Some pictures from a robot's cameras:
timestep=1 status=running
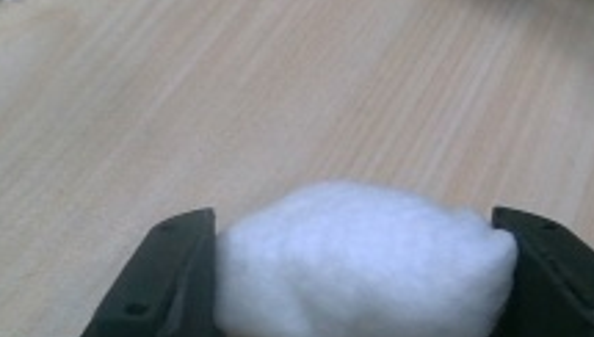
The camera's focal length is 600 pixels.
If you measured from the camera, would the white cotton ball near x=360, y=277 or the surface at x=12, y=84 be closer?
the white cotton ball near x=360, y=277
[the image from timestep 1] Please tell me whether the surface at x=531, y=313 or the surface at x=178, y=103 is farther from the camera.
the surface at x=178, y=103
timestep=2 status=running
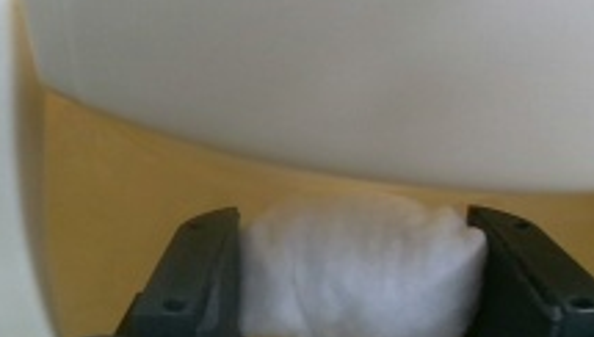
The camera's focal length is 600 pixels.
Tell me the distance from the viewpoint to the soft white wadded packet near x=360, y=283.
91 mm
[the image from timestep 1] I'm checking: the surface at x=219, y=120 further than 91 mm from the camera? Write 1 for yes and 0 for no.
1
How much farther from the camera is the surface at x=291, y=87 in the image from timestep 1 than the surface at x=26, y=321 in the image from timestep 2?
83 mm
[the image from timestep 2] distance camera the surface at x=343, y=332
92 mm
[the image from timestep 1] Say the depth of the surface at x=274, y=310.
85 mm
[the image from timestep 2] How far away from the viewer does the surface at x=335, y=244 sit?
94 mm
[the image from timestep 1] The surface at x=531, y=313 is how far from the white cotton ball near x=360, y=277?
23 mm
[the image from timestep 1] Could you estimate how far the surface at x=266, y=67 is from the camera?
146 mm
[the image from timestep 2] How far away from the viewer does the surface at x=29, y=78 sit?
76 mm
